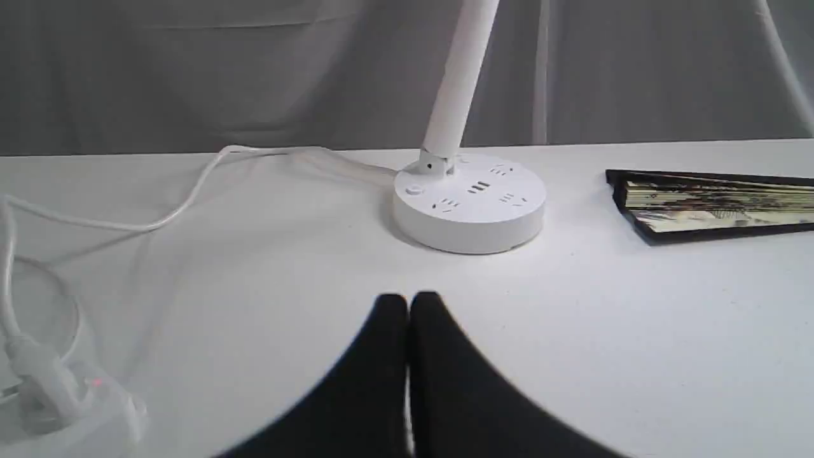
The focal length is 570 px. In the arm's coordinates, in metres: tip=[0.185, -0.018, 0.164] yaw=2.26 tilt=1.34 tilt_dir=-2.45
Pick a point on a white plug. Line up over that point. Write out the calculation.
White plug: pixel (44, 388)
Where the gripper would land: below the picture
Offset right in the picture ≈ -0.179 m
Offset up in the picture ≈ 0.106 m
Picture right, in the arm's axes = (cos(yaw), sin(yaw)) = (cos(2.26), sin(2.26)) = (-0.636, 0.772)
Picture up, in the arm's axes = (-sin(yaw), cos(yaw)) = (-0.772, -0.636)
Move = offset right × picture right + offset up × picture up = -0.179 × (-0.636, 0.772) + 0.106 × (-0.772, -0.636) = (0.032, -0.206) m
New position = tip + move = (0.185, -0.018) + (0.032, -0.206) = (0.217, -0.224) m
Length of the move = √(0.032² + (-0.206)²) = 0.208 m
Lined up already (within 0.02 m)? 0.208 ≥ 0.02, so no
